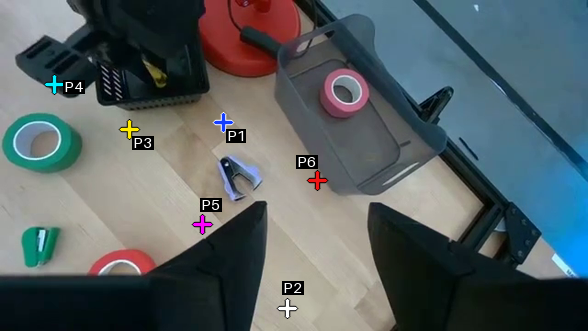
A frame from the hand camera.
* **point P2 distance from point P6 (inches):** 6.3
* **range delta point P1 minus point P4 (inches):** 6.0
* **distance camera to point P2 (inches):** 13.7
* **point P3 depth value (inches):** 14.0
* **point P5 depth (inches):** 13.8
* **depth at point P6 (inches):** 15.4
